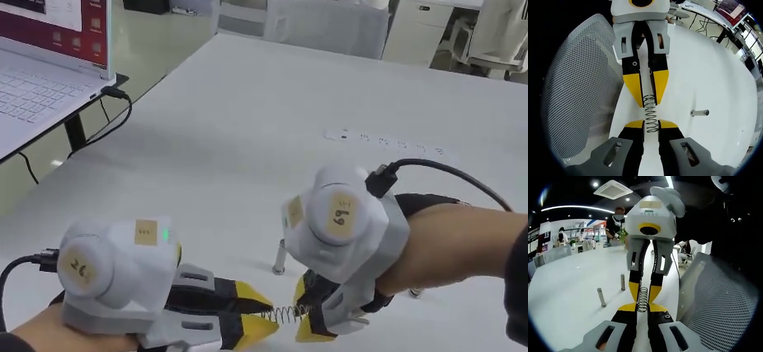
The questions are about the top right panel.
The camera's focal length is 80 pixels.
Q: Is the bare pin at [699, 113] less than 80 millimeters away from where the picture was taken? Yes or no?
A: no
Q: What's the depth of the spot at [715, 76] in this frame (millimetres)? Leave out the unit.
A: 198
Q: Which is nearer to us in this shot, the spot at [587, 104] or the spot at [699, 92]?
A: spot at [587, 104]
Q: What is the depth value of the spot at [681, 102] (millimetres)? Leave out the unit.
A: 176
